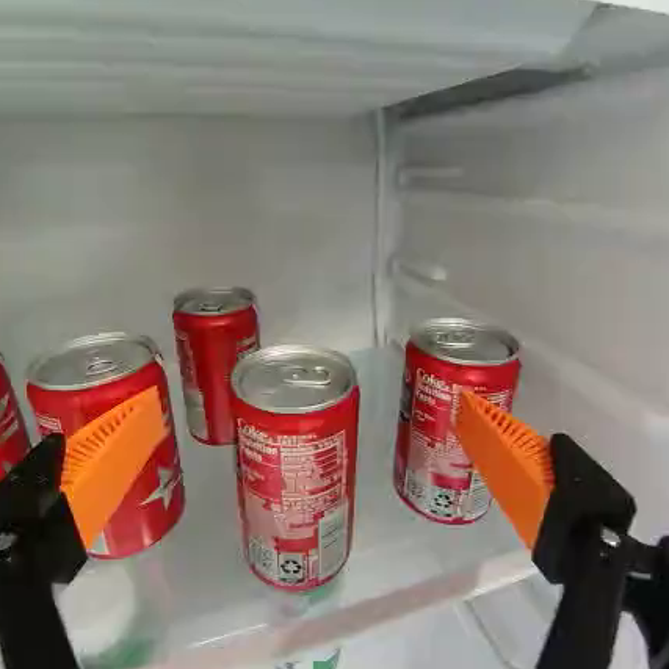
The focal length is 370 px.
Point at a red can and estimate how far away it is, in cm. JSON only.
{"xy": [293, 390], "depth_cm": 15.1}
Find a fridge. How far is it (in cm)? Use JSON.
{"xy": [524, 126], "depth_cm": 22.5}
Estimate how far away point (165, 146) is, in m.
0.312
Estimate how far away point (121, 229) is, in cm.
32.3
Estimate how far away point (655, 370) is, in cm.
17.2
